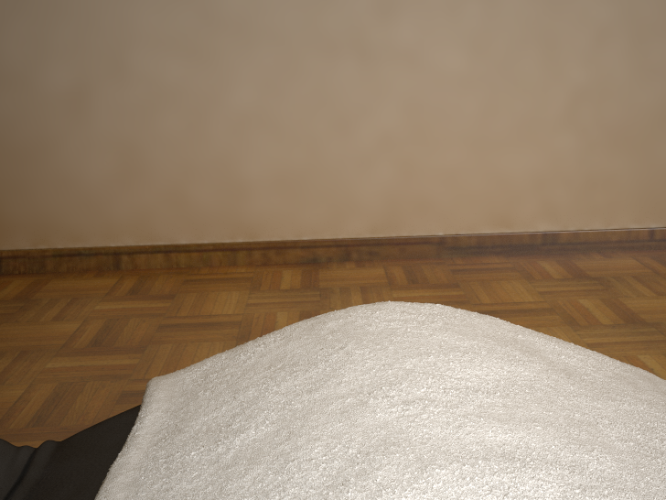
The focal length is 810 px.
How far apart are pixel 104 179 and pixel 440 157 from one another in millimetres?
1366

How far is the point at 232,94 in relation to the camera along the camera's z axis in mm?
3236

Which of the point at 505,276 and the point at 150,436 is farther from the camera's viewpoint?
the point at 505,276

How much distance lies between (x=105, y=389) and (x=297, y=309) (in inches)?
30.3

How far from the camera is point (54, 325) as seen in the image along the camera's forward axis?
2746 mm

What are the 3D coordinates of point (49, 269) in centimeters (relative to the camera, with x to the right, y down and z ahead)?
(-114, 7, 338)

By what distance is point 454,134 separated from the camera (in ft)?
10.8

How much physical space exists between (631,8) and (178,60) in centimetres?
187

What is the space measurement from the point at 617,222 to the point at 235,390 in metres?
2.74

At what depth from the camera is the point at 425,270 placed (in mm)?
3238

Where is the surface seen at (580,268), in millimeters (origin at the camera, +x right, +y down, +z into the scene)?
(983, 76, 3193)

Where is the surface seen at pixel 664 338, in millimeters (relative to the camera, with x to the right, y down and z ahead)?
(1001, 267, 2435)

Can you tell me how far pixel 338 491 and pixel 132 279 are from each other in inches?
104

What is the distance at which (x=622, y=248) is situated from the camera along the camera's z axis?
344 centimetres

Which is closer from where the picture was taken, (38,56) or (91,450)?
(91,450)

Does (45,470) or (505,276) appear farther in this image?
(505,276)

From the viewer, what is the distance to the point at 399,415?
2.77 ft

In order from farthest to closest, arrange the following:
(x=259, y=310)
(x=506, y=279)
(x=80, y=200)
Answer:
(x=80, y=200)
(x=506, y=279)
(x=259, y=310)

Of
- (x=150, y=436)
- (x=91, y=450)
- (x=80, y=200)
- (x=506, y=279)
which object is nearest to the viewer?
(x=150, y=436)

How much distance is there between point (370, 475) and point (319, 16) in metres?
2.68

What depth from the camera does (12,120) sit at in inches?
128

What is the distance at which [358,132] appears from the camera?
329 centimetres

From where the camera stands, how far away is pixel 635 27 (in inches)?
126
